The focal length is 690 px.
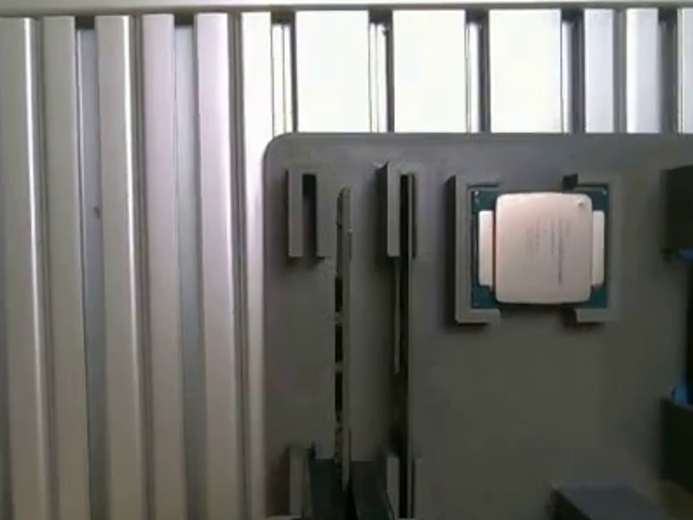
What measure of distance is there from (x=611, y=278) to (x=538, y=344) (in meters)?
0.038

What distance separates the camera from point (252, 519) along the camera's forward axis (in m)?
0.278

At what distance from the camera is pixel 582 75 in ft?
0.979

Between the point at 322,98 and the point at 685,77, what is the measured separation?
15.2 cm

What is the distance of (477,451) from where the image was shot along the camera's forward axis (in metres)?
0.280

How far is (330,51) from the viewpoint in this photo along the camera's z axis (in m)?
0.286

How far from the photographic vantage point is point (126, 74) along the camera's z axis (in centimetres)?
27.7

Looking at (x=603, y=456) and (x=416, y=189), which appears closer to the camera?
(x=416, y=189)

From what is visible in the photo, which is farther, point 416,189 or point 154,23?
point 154,23

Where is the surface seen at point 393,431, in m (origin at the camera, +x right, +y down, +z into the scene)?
(0.019, 0.069, 0.276)

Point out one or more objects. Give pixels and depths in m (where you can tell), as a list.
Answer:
- processor chip [536,245]: 0.269 m
- grey holder plate [508,419]: 0.282 m
- ram [337,320]

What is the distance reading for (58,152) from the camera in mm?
273

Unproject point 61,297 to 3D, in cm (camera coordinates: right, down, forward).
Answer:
(-11.7, 1.5, 27.2)

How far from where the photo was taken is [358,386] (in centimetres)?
27.6

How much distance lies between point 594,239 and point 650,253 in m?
0.032

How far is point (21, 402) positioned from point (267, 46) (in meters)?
0.178

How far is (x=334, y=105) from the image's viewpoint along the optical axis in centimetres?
28.5

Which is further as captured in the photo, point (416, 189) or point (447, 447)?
point (447, 447)
